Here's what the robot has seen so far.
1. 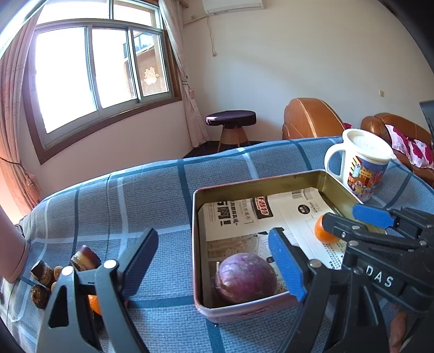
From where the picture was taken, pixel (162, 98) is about 1745 mm away.
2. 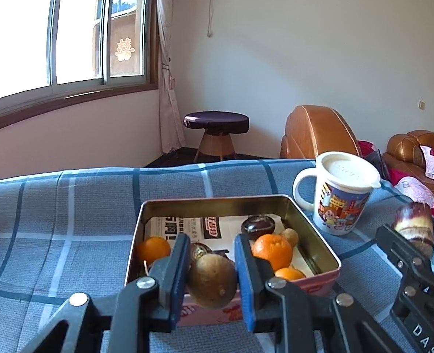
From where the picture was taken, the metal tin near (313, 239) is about 237 mm away.
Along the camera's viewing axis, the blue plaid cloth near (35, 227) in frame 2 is 247 mm out.
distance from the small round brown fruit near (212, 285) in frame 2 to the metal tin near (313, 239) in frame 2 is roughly 185 mm
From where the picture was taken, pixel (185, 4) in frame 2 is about 1981 mm away.
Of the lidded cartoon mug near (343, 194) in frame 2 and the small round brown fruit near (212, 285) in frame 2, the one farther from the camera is the lidded cartoon mug.
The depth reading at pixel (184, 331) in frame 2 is 165 mm.
